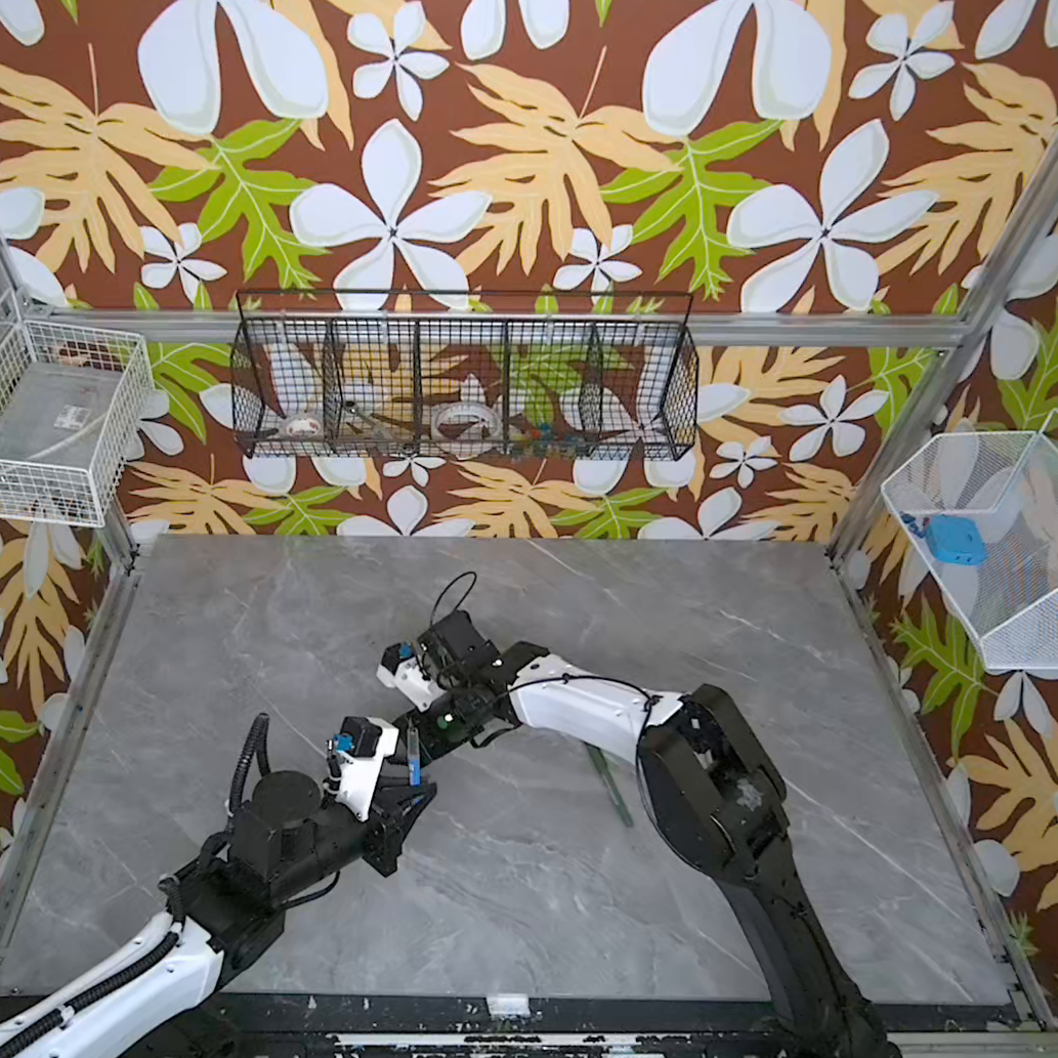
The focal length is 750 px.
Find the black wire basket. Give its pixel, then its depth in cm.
(521, 378), 99.5 cm
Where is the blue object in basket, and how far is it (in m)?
(953, 537), 0.875 m
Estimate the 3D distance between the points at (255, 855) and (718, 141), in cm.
85.4
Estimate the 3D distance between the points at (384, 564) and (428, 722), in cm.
38.9
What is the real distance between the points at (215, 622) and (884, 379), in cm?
101.4
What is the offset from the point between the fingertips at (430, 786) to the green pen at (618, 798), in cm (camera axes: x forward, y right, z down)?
15.8, 23.4, 5.0
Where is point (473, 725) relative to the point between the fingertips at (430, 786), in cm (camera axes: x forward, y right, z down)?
7.3, 4.8, -5.4
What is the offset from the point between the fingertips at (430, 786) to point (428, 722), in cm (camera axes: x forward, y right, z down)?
10.5, -0.4, -5.3
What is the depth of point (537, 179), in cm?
82.8
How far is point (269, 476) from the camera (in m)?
1.164
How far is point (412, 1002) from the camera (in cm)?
83.1
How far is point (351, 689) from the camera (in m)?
1.062
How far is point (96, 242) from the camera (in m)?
0.890
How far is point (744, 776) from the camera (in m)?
0.609
